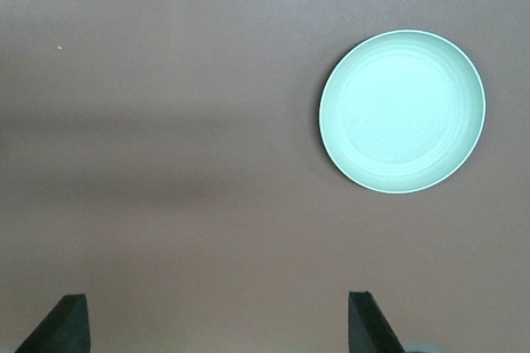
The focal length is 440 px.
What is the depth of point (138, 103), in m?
0.628
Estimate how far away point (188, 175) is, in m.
0.648
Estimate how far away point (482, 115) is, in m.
0.594
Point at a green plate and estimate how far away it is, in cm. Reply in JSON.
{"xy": [402, 99], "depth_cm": 61.0}
